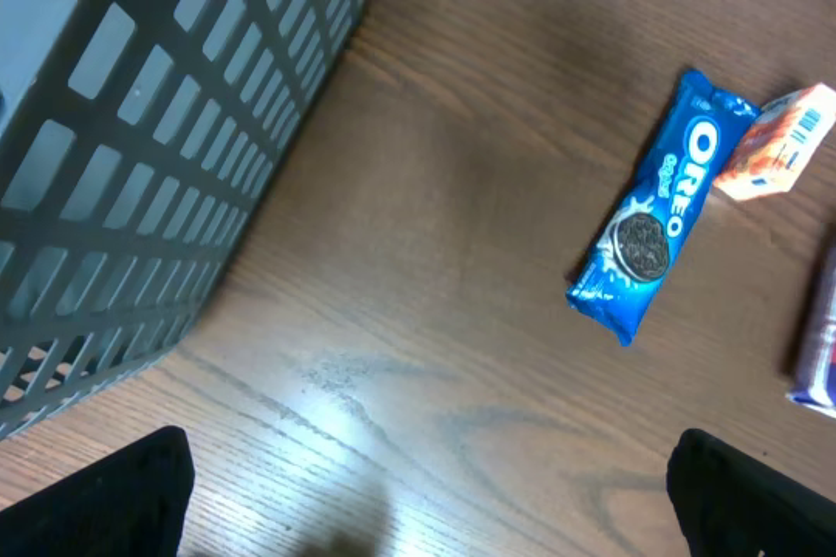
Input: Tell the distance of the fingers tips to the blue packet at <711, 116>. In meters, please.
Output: 0.361 meters
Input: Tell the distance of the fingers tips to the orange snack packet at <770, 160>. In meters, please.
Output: 0.338 meters
